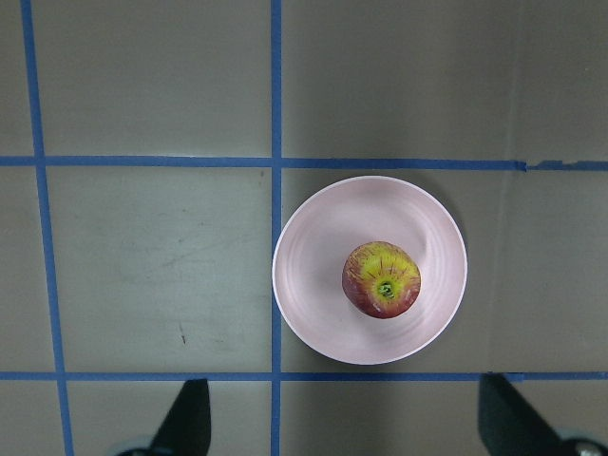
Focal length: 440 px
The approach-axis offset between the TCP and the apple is 237 millimeters.
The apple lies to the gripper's right.
